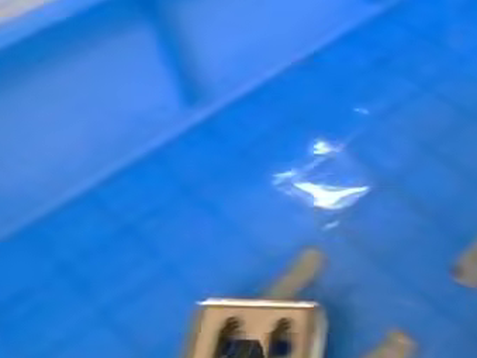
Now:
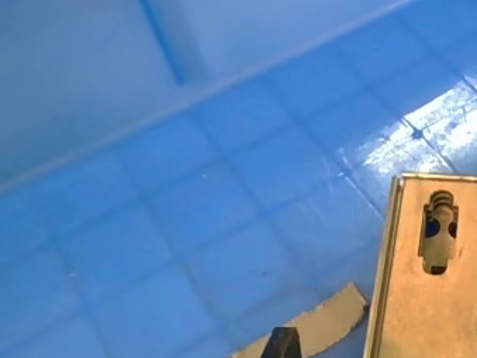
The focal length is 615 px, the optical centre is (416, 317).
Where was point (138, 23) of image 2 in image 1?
out of view
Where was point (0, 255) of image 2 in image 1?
out of view
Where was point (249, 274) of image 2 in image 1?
out of view
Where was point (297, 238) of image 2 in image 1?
out of view
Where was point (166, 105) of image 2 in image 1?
out of view
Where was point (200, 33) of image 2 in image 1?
out of view
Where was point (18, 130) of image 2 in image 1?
out of view
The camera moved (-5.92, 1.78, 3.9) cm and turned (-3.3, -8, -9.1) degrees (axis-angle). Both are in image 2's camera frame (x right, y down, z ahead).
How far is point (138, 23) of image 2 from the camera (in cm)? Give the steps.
Same point in image 1: out of view, so can't triangulate
Depth by eye ≈ 19.6 cm
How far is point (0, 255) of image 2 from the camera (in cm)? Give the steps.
Same point in image 1: out of view, so can't triangulate
Depth by eye ≈ 19.4 cm
